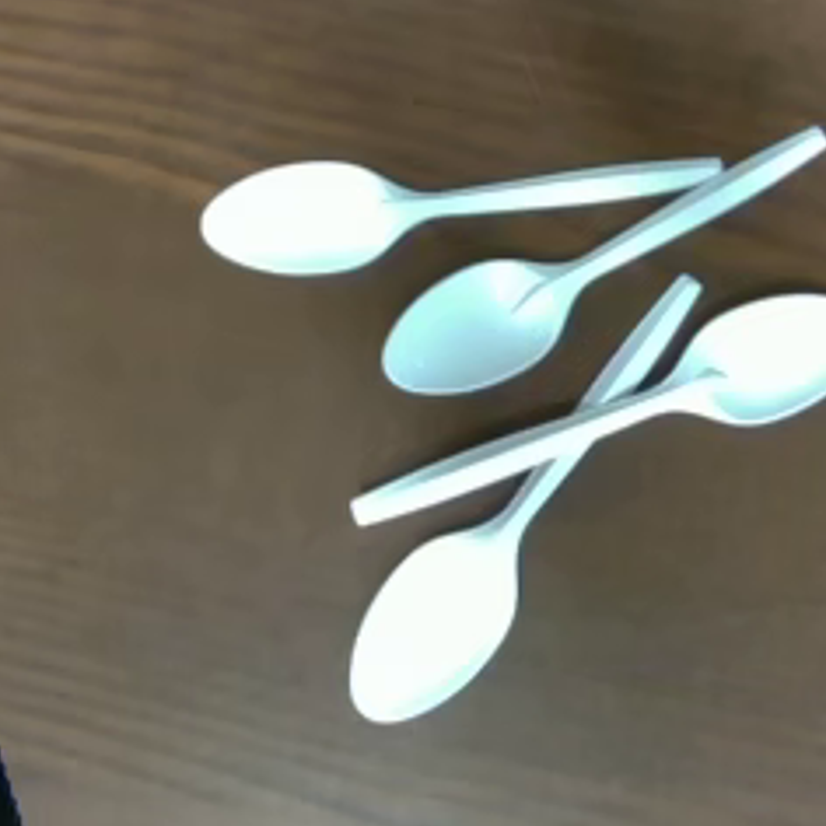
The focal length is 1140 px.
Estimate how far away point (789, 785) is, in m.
0.336
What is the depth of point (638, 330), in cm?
36.4
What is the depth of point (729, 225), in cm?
37.5
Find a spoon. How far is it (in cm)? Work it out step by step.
Pixel: (481, 323)
Endpoints: (385, 374), (798, 167)
Apparent size = sqrt((798 - 385)^2 + (374 - 167)^2) = 462 px
Real size: about 15.4 cm
Depth = focal length * real size / apparent size = 1140 * 15.4 / 462 = 38.0 cm
